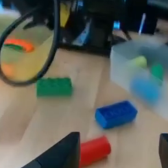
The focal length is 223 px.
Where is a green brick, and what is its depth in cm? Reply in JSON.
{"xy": [55, 87], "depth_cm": 39.6}
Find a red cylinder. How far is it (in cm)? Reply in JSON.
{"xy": [93, 149], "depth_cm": 29.4}
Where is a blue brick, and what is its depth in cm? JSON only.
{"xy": [116, 113], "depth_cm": 36.1}
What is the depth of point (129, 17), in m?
0.774
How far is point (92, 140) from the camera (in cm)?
30.4
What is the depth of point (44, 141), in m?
0.328
